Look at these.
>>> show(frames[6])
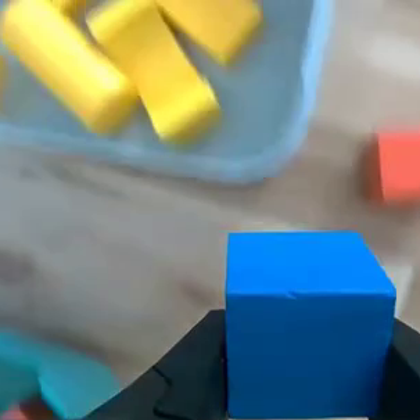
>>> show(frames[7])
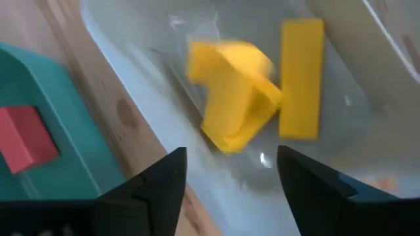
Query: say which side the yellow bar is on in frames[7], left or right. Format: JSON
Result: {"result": "right"}
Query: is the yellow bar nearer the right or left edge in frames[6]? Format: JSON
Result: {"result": "left"}
